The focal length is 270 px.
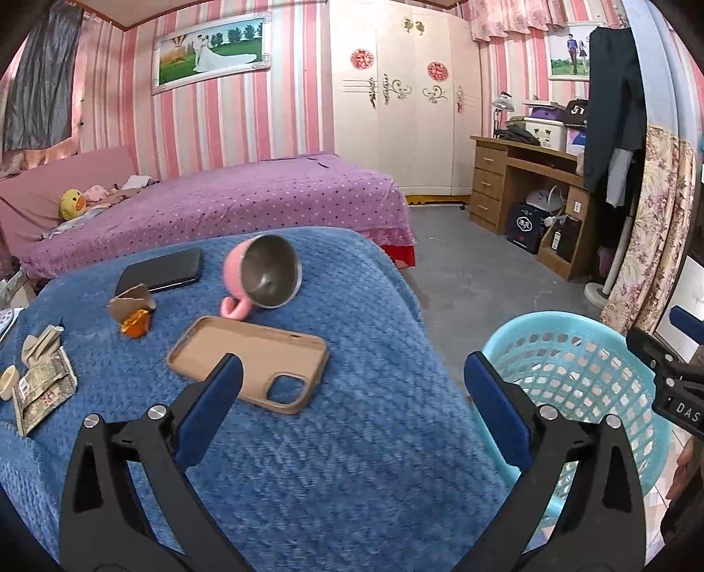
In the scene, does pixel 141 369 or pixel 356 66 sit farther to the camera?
pixel 356 66

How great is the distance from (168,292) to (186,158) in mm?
2818

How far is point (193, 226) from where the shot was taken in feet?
2.847

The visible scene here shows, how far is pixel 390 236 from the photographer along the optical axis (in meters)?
1.064

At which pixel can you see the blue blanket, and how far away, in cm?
(352, 461), 14.0 cm

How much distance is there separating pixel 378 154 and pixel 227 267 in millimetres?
2300

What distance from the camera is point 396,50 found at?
69.98 inches

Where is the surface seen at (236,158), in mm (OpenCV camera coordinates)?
(-1204, -1273, 2476)

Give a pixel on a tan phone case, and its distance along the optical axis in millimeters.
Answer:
(250,357), 220 millimeters

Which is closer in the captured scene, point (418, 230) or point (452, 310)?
point (452, 310)

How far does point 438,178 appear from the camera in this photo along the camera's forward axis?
8.183 feet

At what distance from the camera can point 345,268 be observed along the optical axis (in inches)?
13.51

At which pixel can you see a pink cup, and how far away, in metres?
(263, 276), 0.325 metres

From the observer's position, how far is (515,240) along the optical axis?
1.713 meters

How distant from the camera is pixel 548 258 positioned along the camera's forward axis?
1.398 meters

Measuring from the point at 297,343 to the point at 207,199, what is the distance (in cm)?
95.1

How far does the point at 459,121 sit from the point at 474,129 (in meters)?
0.204

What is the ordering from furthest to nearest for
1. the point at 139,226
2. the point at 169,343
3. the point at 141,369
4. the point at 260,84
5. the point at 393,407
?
the point at 260,84 > the point at 139,226 > the point at 169,343 > the point at 141,369 > the point at 393,407

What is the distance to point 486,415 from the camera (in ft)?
0.275

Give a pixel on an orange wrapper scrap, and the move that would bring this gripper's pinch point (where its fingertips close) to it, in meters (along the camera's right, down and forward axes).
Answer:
[135, 325], offset (-0.244, 0.017, 0.102)

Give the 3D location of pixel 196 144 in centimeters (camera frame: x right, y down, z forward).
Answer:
(-163.7, -142.8, 226.0)
